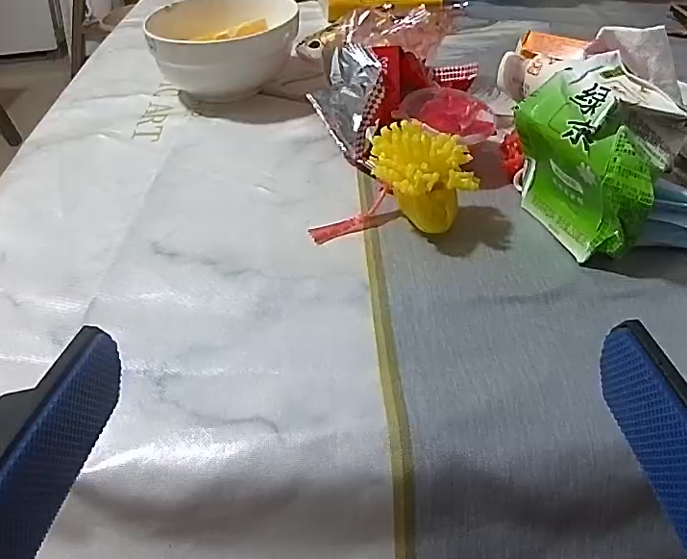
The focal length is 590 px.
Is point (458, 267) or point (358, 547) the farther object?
point (458, 267)

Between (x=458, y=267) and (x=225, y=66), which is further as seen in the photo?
(x=225, y=66)

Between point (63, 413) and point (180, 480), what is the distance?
11.5 cm

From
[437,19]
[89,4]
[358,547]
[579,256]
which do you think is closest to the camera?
[358,547]

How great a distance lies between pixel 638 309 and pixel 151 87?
380 millimetres

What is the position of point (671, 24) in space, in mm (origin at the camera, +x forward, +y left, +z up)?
(550, -375, 274)

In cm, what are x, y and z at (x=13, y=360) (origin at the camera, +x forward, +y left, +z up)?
(23.2, 14.5, -4.1)

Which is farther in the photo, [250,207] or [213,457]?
[250,207]

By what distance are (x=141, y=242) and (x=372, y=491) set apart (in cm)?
17.6

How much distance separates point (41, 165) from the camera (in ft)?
1.15

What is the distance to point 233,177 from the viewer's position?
1.107 ft

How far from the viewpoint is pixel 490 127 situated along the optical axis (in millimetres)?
320

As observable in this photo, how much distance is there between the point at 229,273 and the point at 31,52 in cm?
263.1

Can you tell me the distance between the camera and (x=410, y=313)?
0.845 ft

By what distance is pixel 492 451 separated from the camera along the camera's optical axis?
0.20 metres

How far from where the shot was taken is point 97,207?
1.039 ft

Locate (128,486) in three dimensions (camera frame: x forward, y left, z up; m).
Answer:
(0.195, 0.077, -0.077)

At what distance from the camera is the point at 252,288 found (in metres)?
0.27

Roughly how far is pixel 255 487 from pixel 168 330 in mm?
85

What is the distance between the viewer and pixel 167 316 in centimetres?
25.8

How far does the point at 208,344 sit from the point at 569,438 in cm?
14.9

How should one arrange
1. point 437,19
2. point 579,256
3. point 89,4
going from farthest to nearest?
point 89,4 > point 437,19 > point 579,256

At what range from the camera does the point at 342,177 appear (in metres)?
0.34
